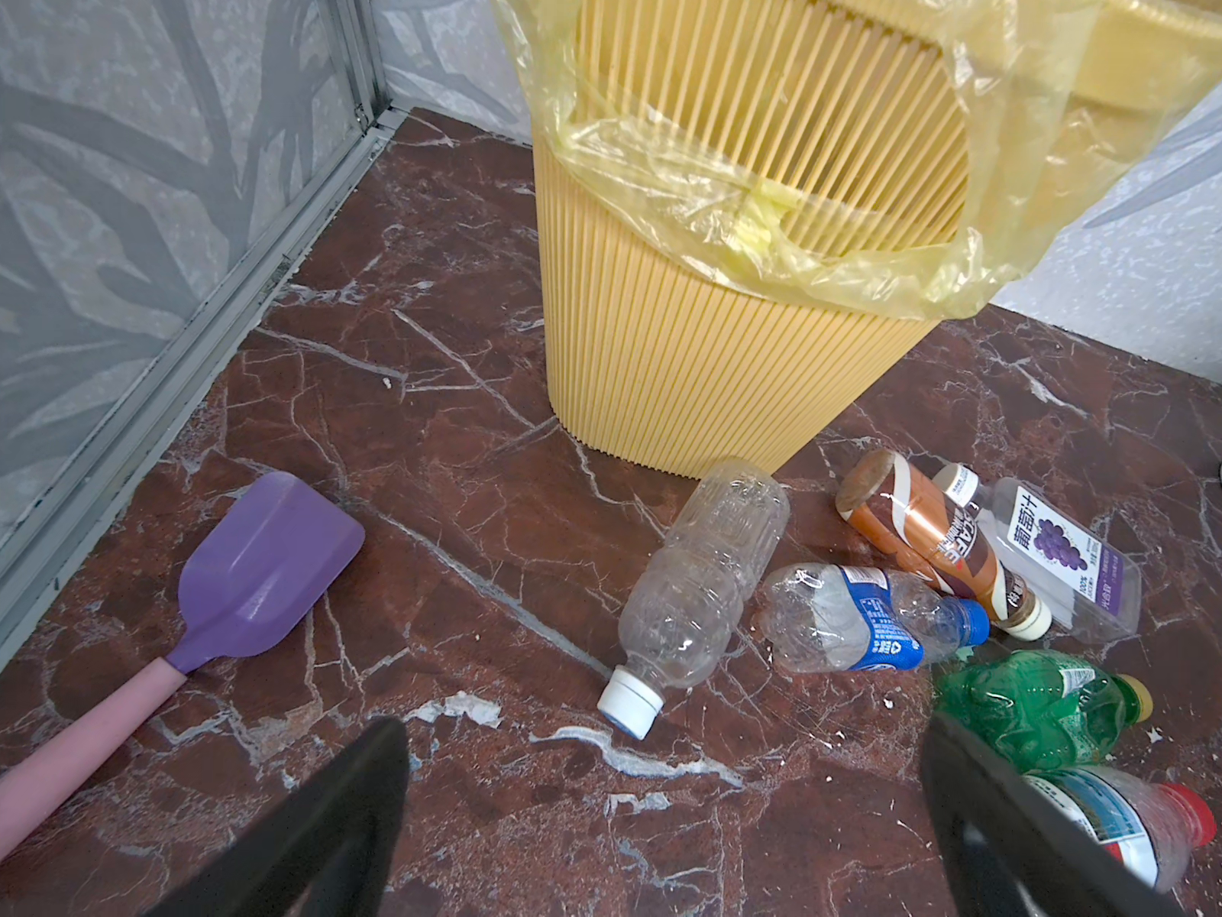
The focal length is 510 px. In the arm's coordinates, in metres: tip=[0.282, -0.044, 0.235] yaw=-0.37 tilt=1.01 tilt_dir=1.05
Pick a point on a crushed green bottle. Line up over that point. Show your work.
Crushed green bottle: at (1044, 704)
Going straight down, the gripper lands at: (560, 771)
Offset right in the image ≈ 0.300 m
Offset up in the image ≈ 0.032 m
Image right, in the arm's axes = (cos(yaw), sin(yaw)) = (cos(-0.37), sin(-0.37)) = (0.932, -0.362)
Image up, in the arm's axes = (-sin(yaw), cos(yaw)) = (0.362, 0.932)
Move = offset right · image right + offset up · image up = 0.300 · (0.932, -0.362) + 0.032 · (0.362, 0.932) = (0.291, -0.079) m
Goal = tip + move = (0.282, -0.044) + (0.291, -0.079) = (0.573, -0.123) m
Length of the move = √(0.291² + (-0.079)²) = 0.302 m
Lined up before the move (within 0.02 m)? 0.302 ≥ 0.02, so no
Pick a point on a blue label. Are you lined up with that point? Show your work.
Blue label: at (897, 651)
Going straight down, the gripper lands at: (560, 771)
Offset right in the image ≈ 0.193 m
Offset up in the image ≈ 0.058 m
Image right, in the arm's axes = (cos(yaw), sin(yaw)) = (cos(-0.37), sin(-0.37)) = (0.932, -0.362)
Image up, in the arm's axes = (-sin(yaw), cos(yaw)) = (0.362, 0.932)
Move = offset right · image right + offset up · image up = 0.193 · (0.932, -0.362) + 0.058 · (0.362, 0.932) = (0.201, -0.016) m
Goal = tip + move = (0.282, -0.044) + (0.201, -0.016) = (0.483, -0.060) m
Length of the move = √(0.201² + (-0.016)²) = 0.202 m
Lined up (within 0.02 m)? 0.202 ≥ 0.02, so no
